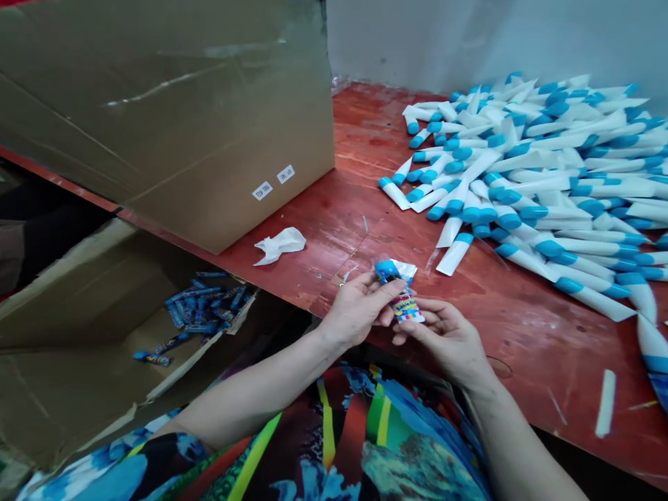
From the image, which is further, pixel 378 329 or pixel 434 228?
pixel 434 228

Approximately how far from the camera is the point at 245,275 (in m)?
0.415

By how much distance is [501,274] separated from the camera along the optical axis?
39.7 centimetres

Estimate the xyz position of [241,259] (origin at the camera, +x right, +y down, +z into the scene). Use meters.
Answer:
(-0.184, 0.023, 0.429)

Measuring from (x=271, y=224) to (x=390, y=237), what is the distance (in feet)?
0.820

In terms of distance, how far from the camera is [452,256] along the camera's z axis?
15.53 inches

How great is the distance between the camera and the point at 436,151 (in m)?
0.509

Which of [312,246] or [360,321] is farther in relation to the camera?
[312,246]

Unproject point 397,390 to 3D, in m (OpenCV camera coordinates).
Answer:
(0.096, 0.284, 0.335)

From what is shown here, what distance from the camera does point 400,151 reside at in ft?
1.831

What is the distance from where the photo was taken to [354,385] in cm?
32.5

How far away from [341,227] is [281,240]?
0.131 m

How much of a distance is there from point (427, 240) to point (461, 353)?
0.868 ft

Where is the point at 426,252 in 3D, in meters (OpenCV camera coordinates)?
(0.176, 0.004, 0.420)

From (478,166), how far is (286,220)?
421 mm

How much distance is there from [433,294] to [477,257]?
130 millimetres

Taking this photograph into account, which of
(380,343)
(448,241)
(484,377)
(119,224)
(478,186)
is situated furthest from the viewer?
(119,224)

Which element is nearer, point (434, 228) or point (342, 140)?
point (434, 228)

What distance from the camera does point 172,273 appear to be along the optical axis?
2.341ft

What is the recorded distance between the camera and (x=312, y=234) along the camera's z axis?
1.467 ft

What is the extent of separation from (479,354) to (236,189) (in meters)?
0.441

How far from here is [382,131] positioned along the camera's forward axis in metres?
0.598

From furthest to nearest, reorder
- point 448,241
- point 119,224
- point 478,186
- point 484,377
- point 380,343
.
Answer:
1. point 119,224
2. point 478,186
3. point 448,241
4. point 380,343
5. point 484,377
